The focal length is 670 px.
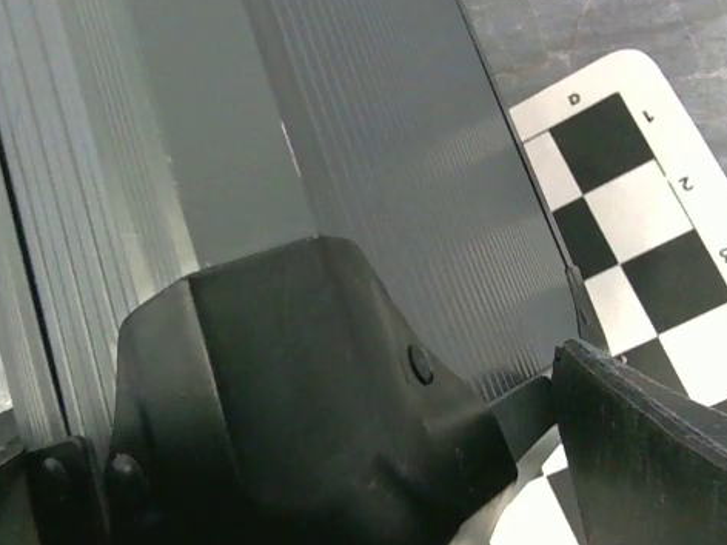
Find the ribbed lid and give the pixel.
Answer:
(331,108)

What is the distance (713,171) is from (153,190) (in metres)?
0.279

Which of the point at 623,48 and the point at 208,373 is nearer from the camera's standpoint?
the point at 208,373

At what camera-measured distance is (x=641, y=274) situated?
1.010 feet

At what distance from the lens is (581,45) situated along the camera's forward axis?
12.86 inches

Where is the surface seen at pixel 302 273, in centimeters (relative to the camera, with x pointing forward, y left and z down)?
(9.7, 0.9, 0.0)

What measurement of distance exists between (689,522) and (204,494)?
64mm

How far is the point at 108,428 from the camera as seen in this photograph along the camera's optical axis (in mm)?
103

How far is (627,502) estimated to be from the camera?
0.349 ft

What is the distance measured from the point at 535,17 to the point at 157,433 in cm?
30.6

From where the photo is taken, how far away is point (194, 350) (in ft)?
0.304

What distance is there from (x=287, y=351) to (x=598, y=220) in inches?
10.07

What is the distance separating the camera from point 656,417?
3.81 inches

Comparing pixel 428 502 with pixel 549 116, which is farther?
pixel 549 116

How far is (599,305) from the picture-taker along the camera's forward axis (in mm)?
312

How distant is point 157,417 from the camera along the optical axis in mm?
95

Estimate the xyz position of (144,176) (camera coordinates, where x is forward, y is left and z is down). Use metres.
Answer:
(0.108, 0.036, -0.016)

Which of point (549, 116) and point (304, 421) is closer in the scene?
point (304, 421)
